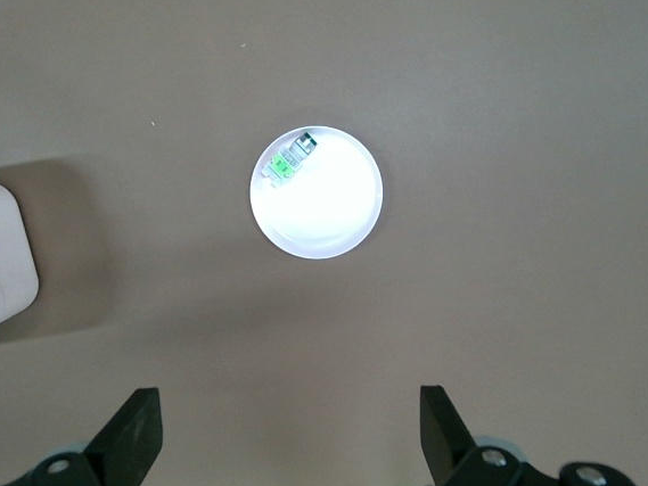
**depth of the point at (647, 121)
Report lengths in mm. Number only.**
602

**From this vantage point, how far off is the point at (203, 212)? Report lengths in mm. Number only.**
633

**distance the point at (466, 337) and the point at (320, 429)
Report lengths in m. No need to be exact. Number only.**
0.26

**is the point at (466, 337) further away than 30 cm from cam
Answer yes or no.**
yes

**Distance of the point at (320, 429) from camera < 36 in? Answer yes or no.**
yes

